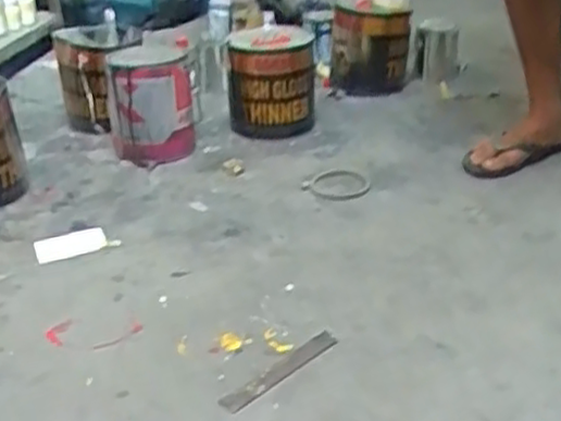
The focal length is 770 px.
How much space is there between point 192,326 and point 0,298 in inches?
12.54

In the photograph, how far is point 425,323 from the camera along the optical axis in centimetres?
95.6

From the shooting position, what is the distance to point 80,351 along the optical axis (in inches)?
39.13

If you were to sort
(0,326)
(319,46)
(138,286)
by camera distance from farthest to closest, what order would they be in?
(319,46)
(138,286)
(0,326)

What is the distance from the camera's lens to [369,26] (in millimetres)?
1691

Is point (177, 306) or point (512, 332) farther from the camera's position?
point (177, 306)

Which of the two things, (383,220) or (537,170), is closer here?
(383,220)

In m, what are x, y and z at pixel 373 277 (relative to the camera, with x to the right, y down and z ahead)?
(0.126, 0.091, 1.038)

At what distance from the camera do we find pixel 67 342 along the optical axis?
102.7cm

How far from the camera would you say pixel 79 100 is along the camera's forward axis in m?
1.66

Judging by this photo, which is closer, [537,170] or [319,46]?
[537,170]

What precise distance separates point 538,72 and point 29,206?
0.94 meters

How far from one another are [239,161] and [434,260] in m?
0.50

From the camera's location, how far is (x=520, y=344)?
0.92 meters

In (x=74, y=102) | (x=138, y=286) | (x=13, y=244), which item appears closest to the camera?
(x=138, y=286)

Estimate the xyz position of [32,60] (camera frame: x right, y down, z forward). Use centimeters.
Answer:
(-65.8, -39.8, 203.7)

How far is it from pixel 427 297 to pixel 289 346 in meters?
0.19

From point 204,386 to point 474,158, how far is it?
0.70 meters

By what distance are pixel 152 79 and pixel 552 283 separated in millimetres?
826

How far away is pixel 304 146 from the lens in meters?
1.53

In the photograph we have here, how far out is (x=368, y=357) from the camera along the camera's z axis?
3.066ft

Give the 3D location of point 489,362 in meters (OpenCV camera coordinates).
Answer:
(0.244, 0.177, 0.892)

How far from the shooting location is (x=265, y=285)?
1070 mm
